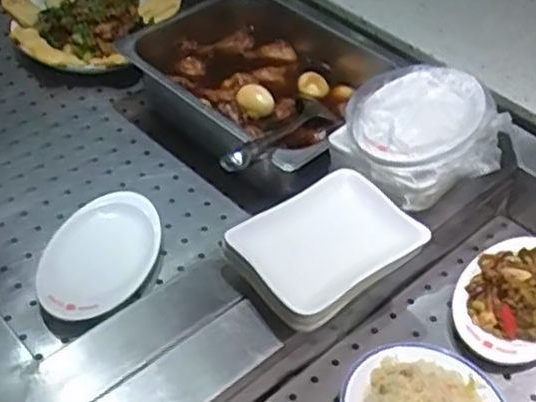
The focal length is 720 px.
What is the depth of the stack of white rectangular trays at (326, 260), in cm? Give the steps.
Opposite edges: (255, 292), (386, 195)
Real size ~ 15.6 cm
Size in pixels = sqrt((386 - 255)**2 + (292 - 195)**2) = 163 px
Depth = focal length * real size / size in pixels = 720 * 15.6 / 163 = 68.9 cm
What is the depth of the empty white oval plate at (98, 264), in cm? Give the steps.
Opposite edges: (153, 203), (45, 311)
Real size ~ 16.7 cm
Size in pixels = sqrt((153 - 45)**2 + (311 - 203)**2) = 153 px
Depth = focal length * real size / size in pixels = 720 * 16.7 / 153 = 78.6 cm
